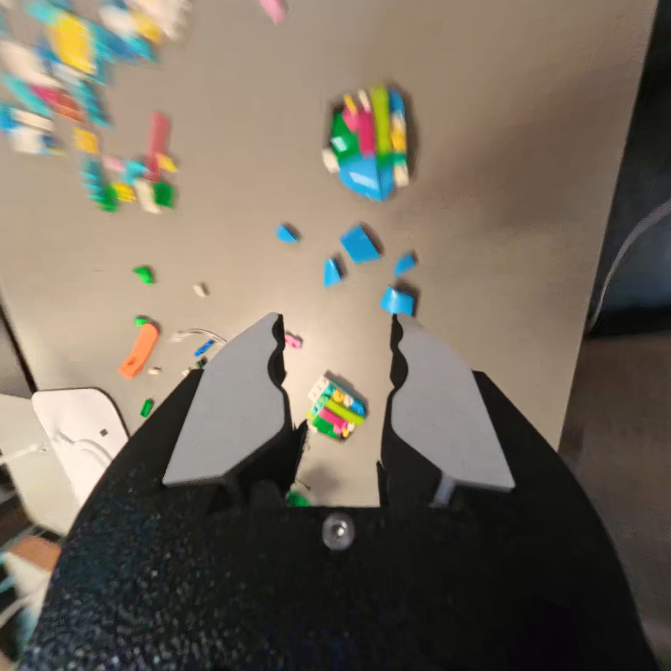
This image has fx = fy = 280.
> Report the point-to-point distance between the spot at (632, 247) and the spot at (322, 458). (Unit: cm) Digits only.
33.8
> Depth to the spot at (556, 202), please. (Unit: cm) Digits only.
15.2
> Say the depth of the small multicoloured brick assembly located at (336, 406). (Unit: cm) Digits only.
22.2
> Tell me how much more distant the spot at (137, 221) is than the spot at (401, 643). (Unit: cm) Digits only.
20.4
